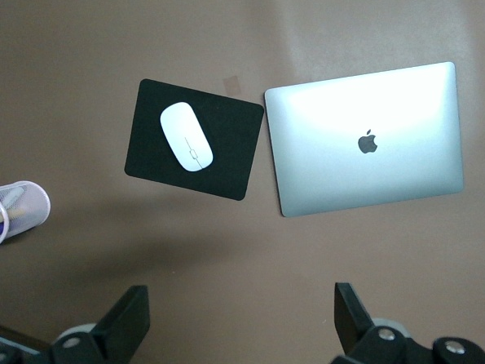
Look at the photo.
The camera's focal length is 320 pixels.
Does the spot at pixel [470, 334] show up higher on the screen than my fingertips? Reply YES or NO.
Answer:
NO
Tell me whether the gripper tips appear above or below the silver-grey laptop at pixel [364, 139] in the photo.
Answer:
below
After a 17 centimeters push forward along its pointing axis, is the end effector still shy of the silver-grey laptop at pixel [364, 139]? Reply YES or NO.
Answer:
YES
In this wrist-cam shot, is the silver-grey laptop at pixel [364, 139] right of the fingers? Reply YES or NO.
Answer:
YES
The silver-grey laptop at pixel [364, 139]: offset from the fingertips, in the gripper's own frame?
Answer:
right: 17.3 centimeters, up: 8.3 centimeters, forward: 35.3 centimeters
